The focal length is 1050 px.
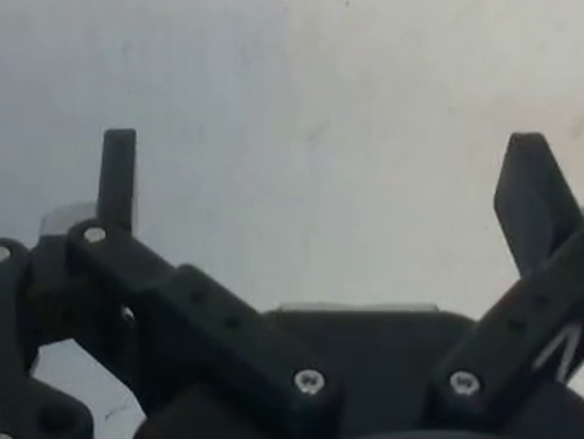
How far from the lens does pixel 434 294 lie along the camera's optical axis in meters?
0.458

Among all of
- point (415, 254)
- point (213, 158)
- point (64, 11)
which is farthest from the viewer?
point (415, 254)

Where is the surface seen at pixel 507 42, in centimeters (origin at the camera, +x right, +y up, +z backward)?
(7.7, 6.3, -39.8)

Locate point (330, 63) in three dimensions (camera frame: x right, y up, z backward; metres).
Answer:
(0.014, 0.058, -0.398)

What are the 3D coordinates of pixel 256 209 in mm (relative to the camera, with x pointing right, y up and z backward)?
(-14, 4, -431)

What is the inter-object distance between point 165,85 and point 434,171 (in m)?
0.112

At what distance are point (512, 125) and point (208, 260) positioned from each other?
0.132 metres

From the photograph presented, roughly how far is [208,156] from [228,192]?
18 mm

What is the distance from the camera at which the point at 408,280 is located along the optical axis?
454mm

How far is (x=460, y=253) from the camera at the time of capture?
0.447 meters

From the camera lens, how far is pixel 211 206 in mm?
429

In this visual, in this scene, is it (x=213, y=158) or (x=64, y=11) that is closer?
(x=64, y=11)

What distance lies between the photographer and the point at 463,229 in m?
0.441

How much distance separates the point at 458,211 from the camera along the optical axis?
17.18 inches

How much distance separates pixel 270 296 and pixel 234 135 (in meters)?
0.080

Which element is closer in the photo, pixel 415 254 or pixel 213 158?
pixel 213 158

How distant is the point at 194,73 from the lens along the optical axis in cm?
39.7

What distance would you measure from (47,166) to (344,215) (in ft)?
0.400

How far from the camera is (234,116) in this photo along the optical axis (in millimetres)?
408

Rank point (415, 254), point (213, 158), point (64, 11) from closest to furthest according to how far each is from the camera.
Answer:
point (64, 11) → point (213, 158) → point (415, 254)

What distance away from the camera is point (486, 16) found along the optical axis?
392mm

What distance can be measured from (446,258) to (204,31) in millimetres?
142
